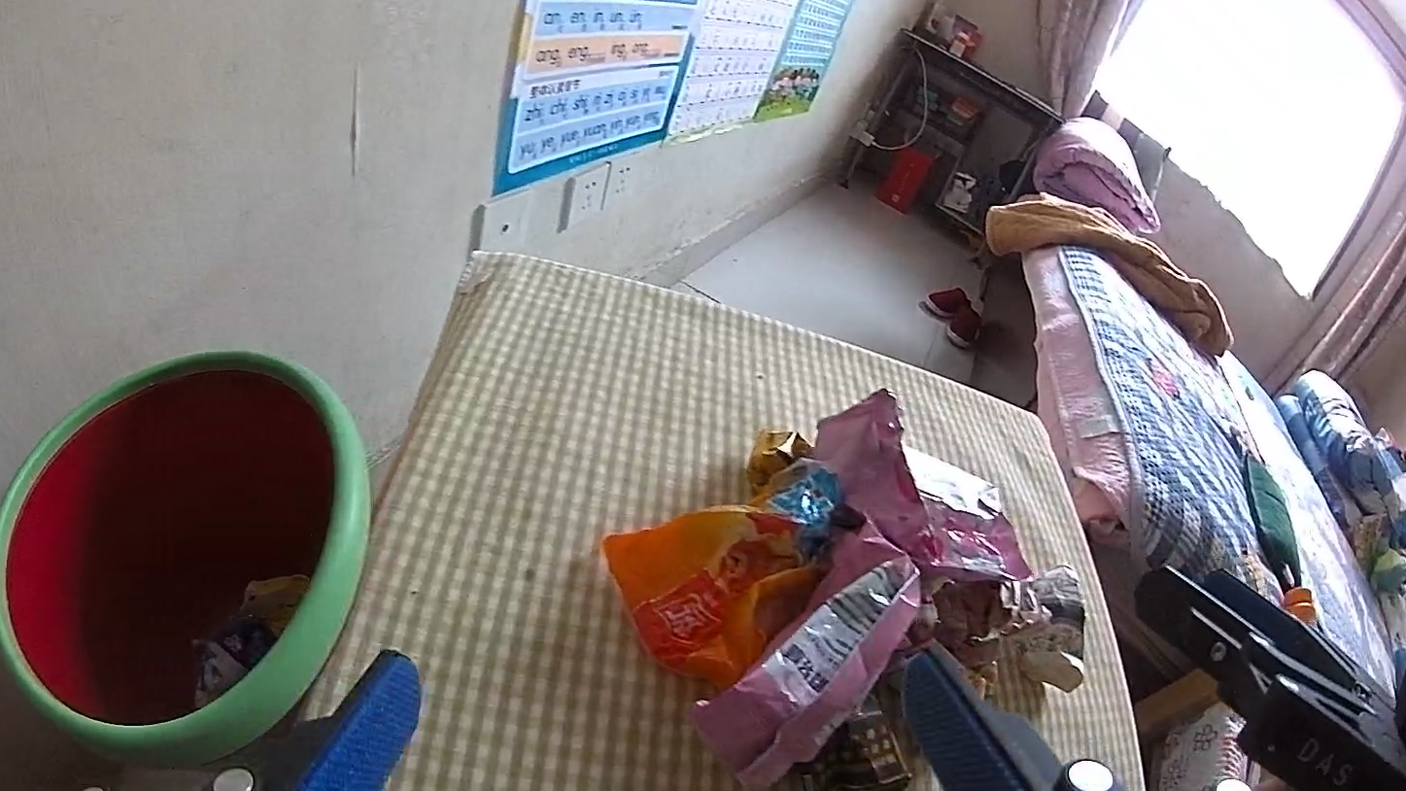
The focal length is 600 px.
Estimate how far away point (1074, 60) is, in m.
1.501
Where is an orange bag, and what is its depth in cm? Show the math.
Location: (713, 583)
Opposite edges: (635, 625), (800, 558)
Span in pixels = sqrt((800 - 635)^2 + (625 - 558)^2) = 178 px
Physical span ≈ 8.8 cm
Depth = focal length * physical span / span in pixels = 600 * 8.8 / 178 = 29.7 cm
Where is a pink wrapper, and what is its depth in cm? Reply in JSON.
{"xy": [777, 715], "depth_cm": 21.6}
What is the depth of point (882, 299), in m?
1.580
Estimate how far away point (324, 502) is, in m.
0.350
